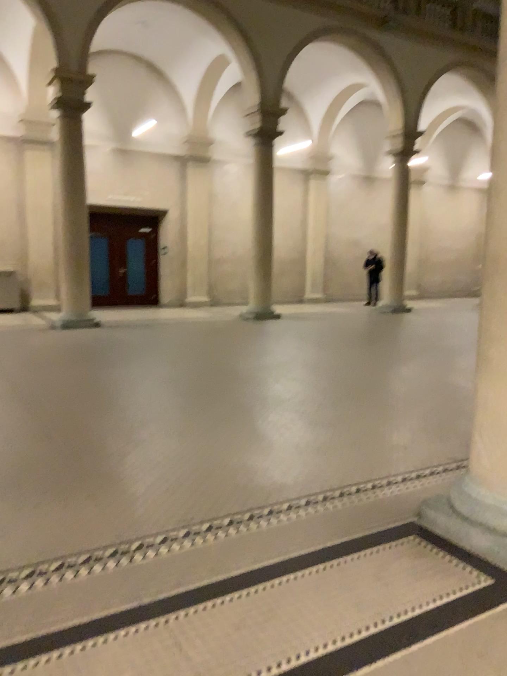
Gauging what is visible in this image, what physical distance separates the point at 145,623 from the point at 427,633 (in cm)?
106

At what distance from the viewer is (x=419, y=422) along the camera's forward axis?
4586 millimetres

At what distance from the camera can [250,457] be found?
388 centimetres

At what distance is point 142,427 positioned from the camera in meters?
4.41

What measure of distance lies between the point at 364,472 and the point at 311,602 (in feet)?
4.78

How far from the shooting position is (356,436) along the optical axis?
4312 mm

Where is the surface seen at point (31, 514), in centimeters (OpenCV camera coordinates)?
(-116, 97, 297)

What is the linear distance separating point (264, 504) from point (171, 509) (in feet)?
1.68

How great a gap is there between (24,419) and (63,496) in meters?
1.50

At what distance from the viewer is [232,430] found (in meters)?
4.41

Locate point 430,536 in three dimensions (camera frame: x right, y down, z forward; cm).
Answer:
(90, 104, 283)

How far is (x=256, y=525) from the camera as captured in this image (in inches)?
114

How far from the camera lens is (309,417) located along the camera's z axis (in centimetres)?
475

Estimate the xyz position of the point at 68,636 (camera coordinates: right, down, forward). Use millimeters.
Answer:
(-665, 1107, 2037)

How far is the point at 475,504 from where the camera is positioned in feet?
9.23

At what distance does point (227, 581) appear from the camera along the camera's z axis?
2398 millimetres

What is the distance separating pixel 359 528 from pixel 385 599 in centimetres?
61

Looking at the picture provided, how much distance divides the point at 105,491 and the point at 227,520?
80 cm
